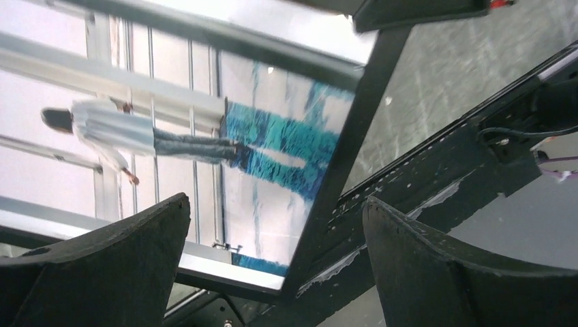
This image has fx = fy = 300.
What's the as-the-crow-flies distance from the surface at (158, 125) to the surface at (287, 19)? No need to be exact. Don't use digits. fourteen centimetres
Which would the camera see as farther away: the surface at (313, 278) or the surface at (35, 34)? the surface at (313, 278)
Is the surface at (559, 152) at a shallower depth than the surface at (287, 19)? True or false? false
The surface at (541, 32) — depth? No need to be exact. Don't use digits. forty-two centimetres
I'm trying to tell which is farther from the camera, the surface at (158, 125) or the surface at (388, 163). the surface at (388, 163)
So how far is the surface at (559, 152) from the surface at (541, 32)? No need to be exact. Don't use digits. seventeen centimetres
